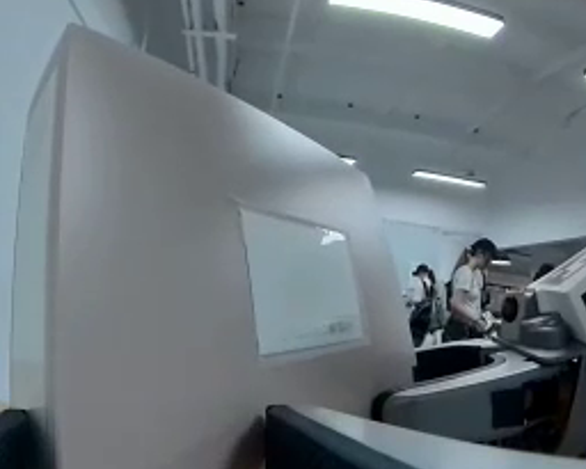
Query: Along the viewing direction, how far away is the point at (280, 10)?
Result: Somewhere near 3.22 meters.
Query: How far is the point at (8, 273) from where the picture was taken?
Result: Roughly 0.88 meters.
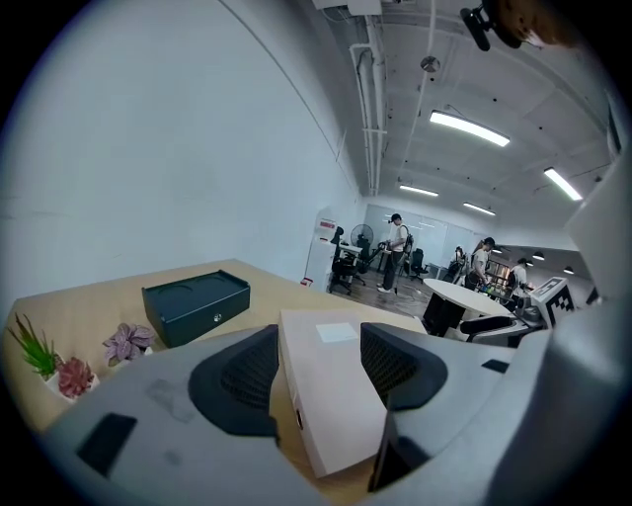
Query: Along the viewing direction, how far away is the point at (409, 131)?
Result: Somewhere near 2.50 meters.
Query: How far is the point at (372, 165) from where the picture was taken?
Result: Roughly 2.93 meters.
